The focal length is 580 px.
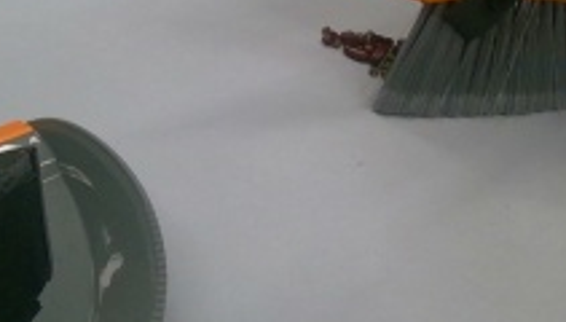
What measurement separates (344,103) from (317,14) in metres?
0.10

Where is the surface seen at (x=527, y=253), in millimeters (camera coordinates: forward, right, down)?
(245, 102, 39)

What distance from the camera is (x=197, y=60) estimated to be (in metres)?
0.32

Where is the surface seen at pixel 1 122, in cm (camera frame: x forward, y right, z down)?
(24.9, -12.2, -1.7)

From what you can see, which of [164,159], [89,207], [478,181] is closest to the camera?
[89,207]

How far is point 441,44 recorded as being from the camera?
0.984 ft

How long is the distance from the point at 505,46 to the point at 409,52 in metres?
0.06

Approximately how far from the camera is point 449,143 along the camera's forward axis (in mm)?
295

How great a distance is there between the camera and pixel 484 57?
309 mm

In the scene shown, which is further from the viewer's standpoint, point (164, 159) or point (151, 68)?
point (151, 68)

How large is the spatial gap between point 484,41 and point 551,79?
5.4 cm

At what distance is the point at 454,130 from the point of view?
0.998 feet

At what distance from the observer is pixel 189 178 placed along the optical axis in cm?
24.4

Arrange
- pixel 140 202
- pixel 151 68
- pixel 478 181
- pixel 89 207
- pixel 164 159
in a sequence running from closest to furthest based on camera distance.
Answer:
1. pixel 140 202
2. pixel 89 207
3. pixel 164 159
4. pixel 478 181
5. pixel 151 68

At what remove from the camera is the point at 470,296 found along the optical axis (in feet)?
0.73

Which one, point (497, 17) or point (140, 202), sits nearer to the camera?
point (140, 202)

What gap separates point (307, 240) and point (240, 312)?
4.4 centimetres

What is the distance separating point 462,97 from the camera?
0.31 metres

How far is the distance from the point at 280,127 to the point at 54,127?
103 mm

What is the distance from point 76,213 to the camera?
21.6cm

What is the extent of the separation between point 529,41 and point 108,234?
243 mm

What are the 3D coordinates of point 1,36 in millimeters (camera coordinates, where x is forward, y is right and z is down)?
(301, -148, -66)
